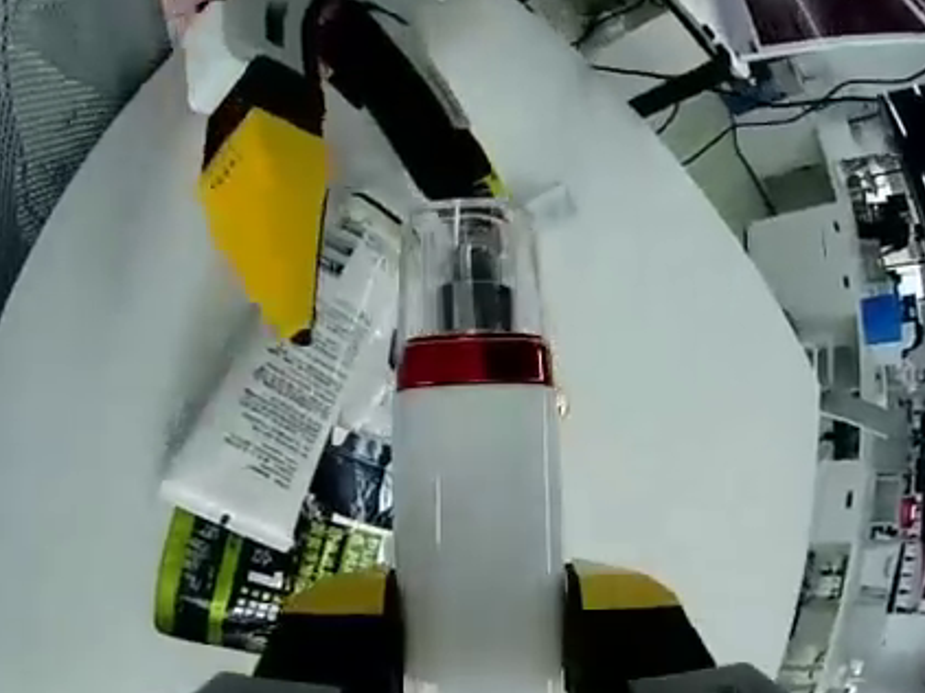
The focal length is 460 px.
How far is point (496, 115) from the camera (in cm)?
29.4
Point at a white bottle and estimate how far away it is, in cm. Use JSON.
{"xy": [478, 560], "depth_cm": 8.5}
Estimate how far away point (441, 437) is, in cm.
8.9
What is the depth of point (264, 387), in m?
0.168
